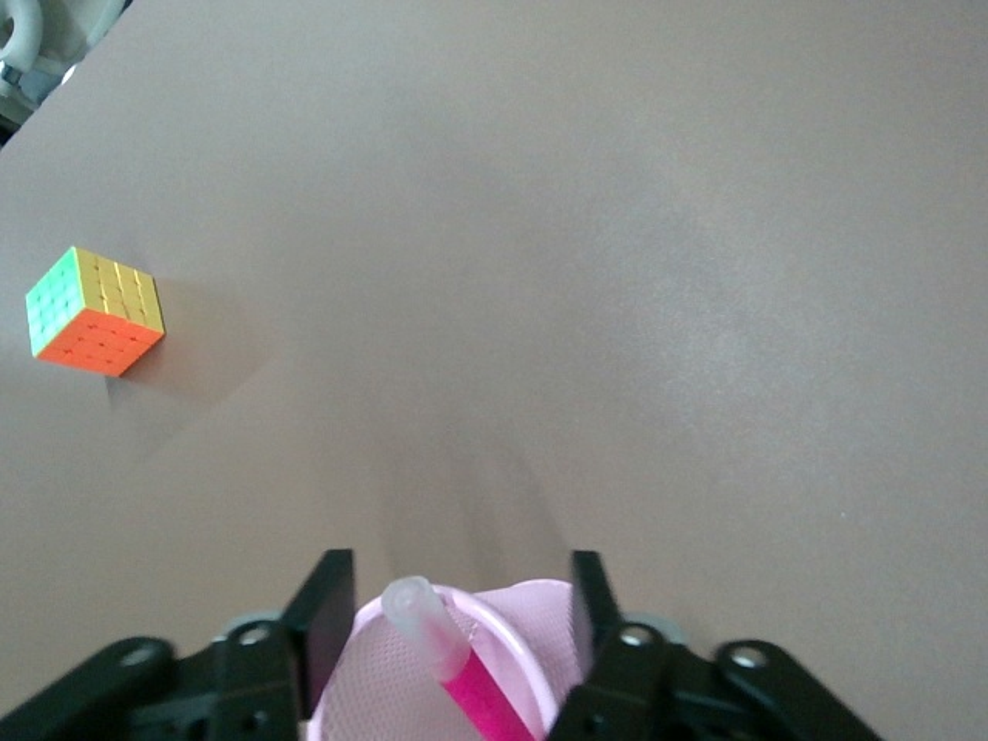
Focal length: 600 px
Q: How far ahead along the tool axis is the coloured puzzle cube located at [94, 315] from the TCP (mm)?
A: That'd be 240 mm.
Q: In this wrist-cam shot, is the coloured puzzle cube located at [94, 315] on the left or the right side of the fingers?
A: Left.
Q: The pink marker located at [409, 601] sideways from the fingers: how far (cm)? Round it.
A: 1 cm left, more or less.
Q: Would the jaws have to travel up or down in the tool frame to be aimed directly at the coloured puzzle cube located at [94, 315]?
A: Shift up.
